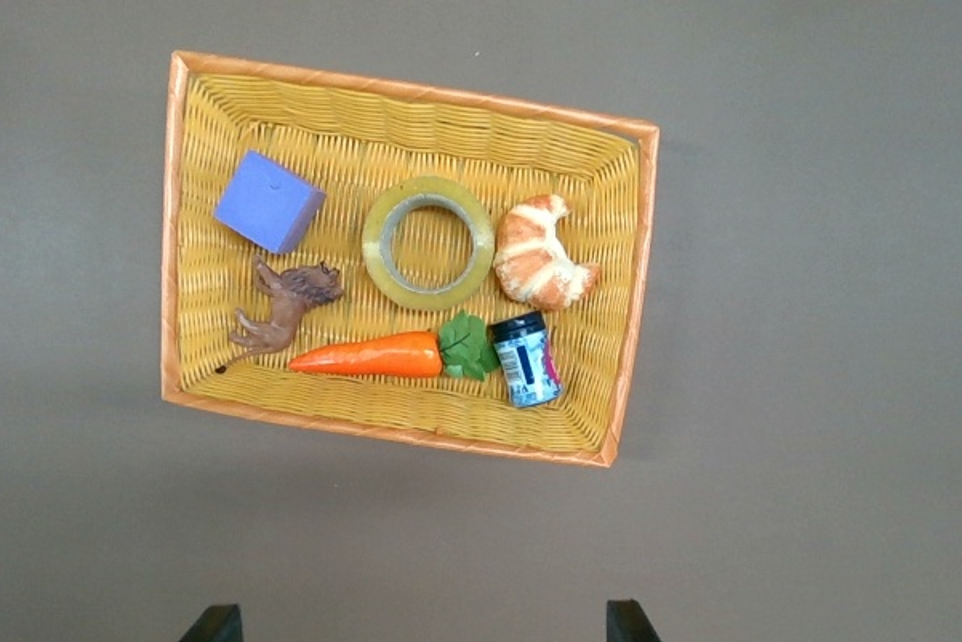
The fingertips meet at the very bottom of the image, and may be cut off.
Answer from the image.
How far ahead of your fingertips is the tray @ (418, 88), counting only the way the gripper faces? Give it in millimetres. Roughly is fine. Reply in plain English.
Ignoring sideways offset, the tray @ (418, 88) is ahead of the fingertips along the gripper's axis by 354 millimeters.
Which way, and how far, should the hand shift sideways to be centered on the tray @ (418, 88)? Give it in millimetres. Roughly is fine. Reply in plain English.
Centering the tool tip on the tray @ (418, 88) calls for a sideways translation of 25 millimeters left.
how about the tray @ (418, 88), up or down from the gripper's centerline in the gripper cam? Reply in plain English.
For pointing at the tray @ (418, 88), the required shift in the wrist image is up.
